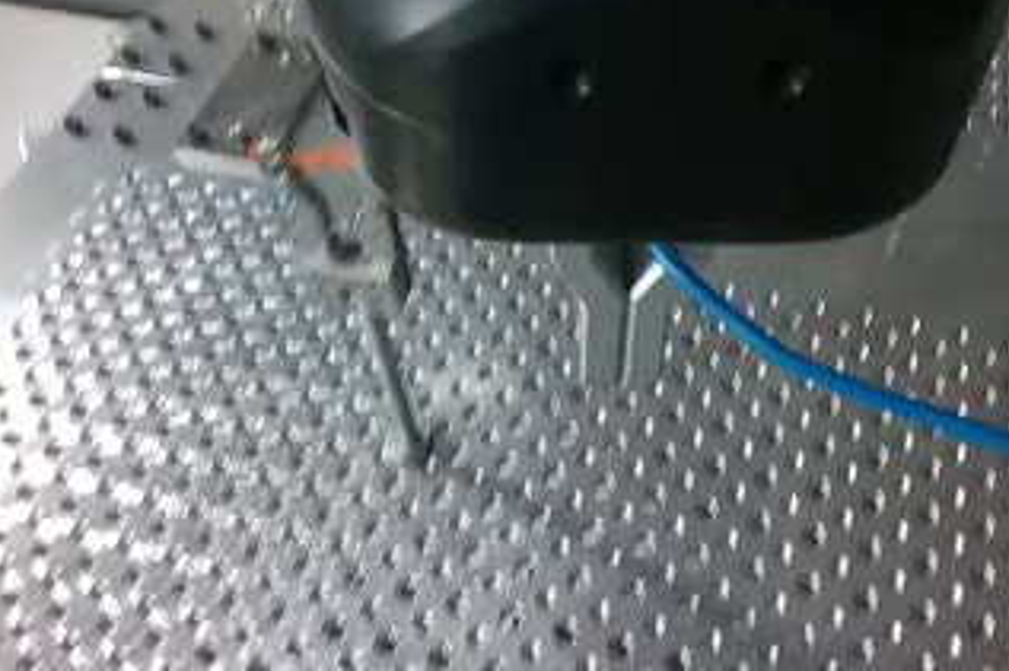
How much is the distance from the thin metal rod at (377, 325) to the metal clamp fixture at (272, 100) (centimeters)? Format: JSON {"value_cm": 24.3}
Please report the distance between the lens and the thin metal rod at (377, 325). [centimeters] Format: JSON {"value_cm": 32.4}
